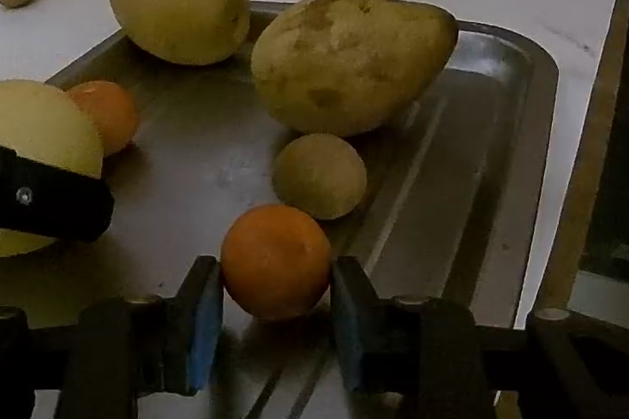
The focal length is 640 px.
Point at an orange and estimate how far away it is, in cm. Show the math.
Position in the image: (276, 254)
Edges: (267, 205), (286, 318)
Size in pixels = sqrt((286 - 267)^2 + (318 - 205)^2) = 115 px
Physical size: about 2.6 cm
Distance = focal length * physical size / size in pixels = 640 * 2.6 / 115 = 14.5 cm
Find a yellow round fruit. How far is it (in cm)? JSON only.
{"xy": [28, 118], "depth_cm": 17.9}
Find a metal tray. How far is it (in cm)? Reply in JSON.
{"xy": [447, 218], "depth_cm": 19.4}
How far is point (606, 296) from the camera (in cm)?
91.3
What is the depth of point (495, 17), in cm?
33.7
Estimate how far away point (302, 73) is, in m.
0.210
